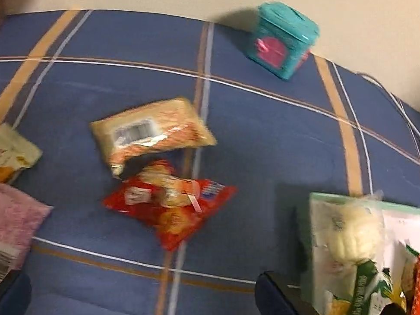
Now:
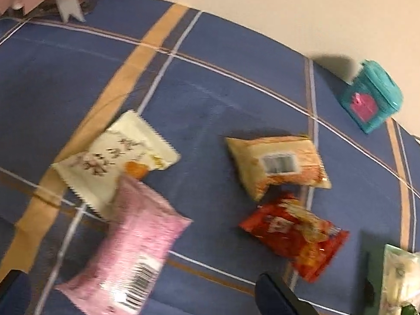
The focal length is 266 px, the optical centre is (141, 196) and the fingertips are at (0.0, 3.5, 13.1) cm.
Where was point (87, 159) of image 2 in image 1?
out of view
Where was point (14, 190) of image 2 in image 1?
out of view
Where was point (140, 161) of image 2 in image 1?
[6, 164]
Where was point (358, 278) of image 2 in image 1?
[285, 240]
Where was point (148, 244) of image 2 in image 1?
[0, 232]
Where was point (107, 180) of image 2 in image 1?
out of view
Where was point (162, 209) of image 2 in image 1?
[15, 201]
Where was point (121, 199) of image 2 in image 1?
out of view
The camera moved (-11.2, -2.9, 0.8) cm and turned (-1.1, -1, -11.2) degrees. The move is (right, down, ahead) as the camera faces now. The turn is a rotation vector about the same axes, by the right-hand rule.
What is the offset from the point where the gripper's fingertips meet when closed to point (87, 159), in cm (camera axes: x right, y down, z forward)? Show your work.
Same point in image 1: out of view, so can't triangulate
Estimated depth ~ 21.3 cm
Right of the camera ~ -4.4 cm
Down from the camera ~ -3.1 cm
From the fingertips = (right, down, depth) - fingertips = (-4.4, -3.1, 21.3) - (0.0, 3.5, 13.1) = (-4.4, -6.6, 8.2) cm
Would closing now pinch that exact spot? no
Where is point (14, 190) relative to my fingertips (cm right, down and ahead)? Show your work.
Same point in image 1: out of view, so can't triangulate
Estimated depth ~ 21.6 cm
Right of the camera ~ -11.2 cm
Down from the camera ~ -0.6 cm
From the fingertips = (right, down, depth) - fingertips = (-11.2, -0.6, 21.6) - (0.0, 3.5, 13.1) = (-11.2, -4.1, 8.5) cm
Would closing now pinch that exact spot? no
